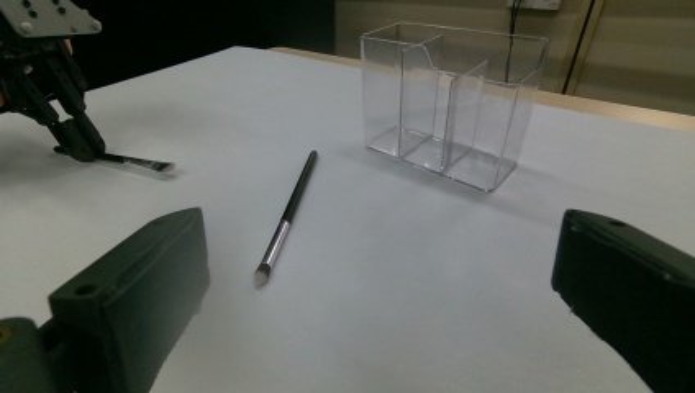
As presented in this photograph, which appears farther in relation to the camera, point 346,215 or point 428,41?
point 428,41

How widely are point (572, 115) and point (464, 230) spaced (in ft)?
0.75

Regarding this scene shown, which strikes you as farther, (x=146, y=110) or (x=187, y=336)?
(x=146, y=110)

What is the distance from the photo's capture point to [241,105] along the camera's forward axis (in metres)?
0.44

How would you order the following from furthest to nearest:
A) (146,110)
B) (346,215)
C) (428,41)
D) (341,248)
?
1. (146,110)
2. (428,41)
3. (346,215)
4. (341,248)

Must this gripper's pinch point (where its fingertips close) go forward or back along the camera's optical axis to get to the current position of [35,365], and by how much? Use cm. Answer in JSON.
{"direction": "back", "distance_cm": 6.8}

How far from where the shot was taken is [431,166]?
0.960ft

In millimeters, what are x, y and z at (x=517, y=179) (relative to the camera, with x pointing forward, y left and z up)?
(284, -136, 13)

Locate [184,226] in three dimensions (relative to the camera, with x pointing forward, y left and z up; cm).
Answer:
(7.4, 3.4, -0.6)

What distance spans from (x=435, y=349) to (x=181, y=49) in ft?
3.26

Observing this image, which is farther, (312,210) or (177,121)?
(177,121)

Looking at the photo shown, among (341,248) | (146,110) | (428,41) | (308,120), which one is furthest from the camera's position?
(146,110)

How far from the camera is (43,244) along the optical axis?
0.25 m

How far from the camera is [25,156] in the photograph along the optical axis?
0.36m

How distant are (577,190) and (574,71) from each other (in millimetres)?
1297

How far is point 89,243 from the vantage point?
248 millimetres

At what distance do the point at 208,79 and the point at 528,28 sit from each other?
124.6cm

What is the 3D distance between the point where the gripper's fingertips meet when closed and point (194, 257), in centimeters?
5.5

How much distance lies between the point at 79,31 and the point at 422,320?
35.2 cm

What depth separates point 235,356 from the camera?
17.6cm

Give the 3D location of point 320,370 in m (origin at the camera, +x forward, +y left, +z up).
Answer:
(0.167, 0.013, -0.083)

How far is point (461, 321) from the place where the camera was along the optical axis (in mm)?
184

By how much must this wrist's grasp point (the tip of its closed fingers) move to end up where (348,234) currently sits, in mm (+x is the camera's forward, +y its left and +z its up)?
(130, 8, -20)

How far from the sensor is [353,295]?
0.661 ft

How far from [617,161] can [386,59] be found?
0.694 ft

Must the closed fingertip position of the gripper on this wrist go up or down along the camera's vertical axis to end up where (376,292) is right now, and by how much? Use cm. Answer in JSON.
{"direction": "down", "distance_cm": 4.8}

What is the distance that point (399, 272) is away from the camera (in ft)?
0.70
